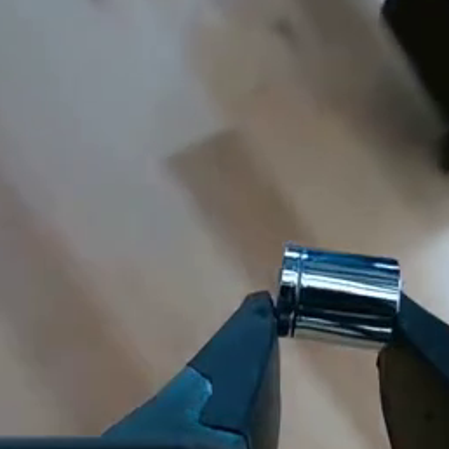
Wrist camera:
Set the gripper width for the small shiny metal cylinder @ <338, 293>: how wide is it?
about 2.0 centimeters

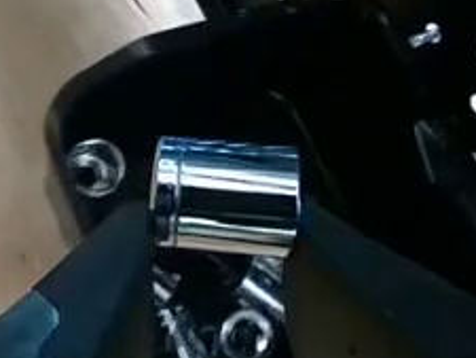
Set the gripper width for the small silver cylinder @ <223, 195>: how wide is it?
about 2.2 centimeters

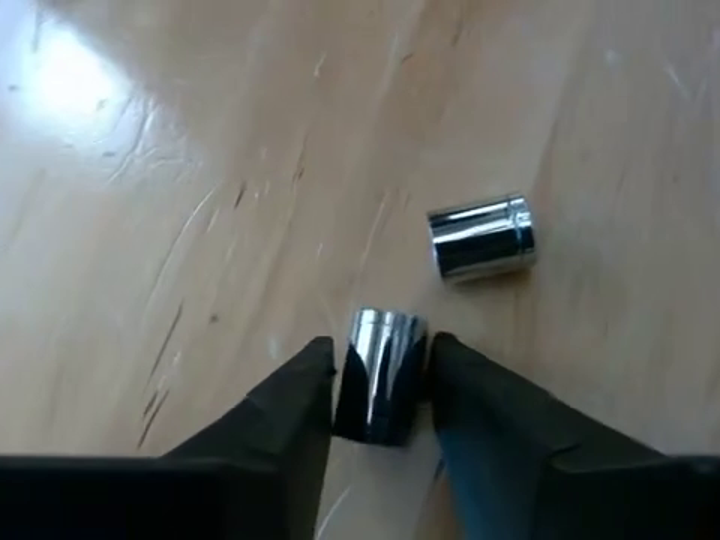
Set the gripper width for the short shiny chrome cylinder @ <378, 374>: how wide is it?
about 1.5 centimeters

